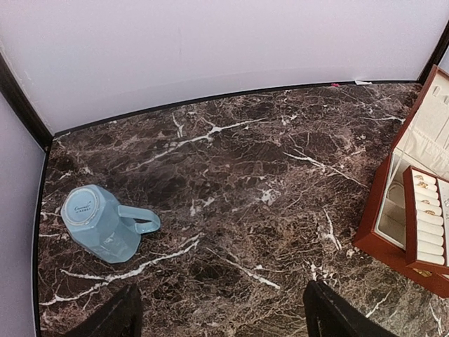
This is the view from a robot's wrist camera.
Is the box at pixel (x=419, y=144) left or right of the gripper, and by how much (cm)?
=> Approximately 35 centimetres to the right.
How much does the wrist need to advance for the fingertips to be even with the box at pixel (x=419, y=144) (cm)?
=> 25 centimetres along the approach axis.
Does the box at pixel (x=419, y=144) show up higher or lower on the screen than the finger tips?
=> In the photo, the box at pixel (x=419, y=144) appears higher than the finger tips.
